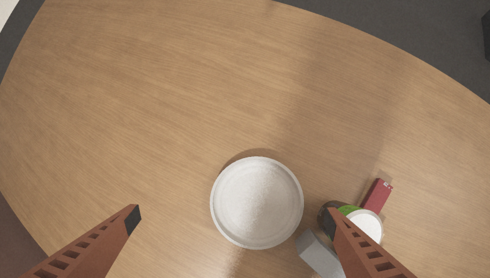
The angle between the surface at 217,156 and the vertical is 90 degrees.
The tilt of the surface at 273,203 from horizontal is 0 degrees.
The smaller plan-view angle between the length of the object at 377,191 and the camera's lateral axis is 56 degrees.
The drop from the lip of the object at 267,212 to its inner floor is 0.013 m.
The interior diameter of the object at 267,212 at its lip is 0.131 m.
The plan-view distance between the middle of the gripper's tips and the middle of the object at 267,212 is 0.018 m.
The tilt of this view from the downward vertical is 13 degrees.
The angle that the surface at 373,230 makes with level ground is 0 degrees.
